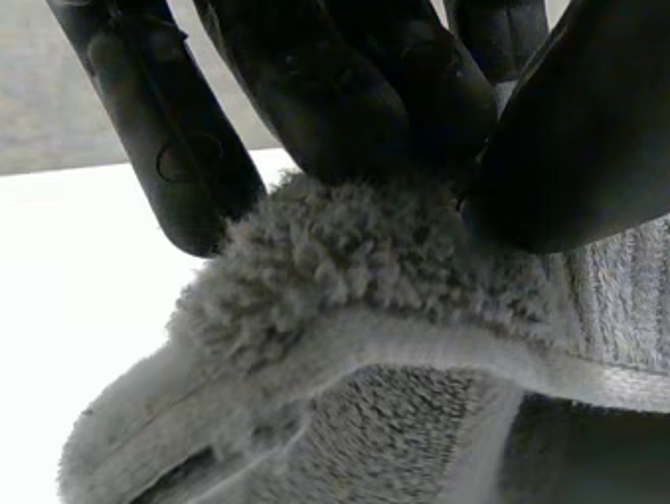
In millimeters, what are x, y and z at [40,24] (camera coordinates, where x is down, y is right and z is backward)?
(-190, -243, -683)

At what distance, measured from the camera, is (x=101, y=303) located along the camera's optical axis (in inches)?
18.50

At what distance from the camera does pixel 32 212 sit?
62.1 cm

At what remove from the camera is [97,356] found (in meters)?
0.413

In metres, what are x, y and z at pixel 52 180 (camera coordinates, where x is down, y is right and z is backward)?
(-0.061, -0.237, -0.697)

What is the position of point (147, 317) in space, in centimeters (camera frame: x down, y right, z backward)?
(3.6, -10.3, -45.2)

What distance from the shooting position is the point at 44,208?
63.1cm

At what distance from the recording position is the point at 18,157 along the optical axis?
0.715m

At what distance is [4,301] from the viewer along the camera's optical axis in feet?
1.566

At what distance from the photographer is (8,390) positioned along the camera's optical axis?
38.6cm

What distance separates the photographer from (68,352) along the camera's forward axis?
0.416 m

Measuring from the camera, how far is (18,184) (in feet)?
2.272
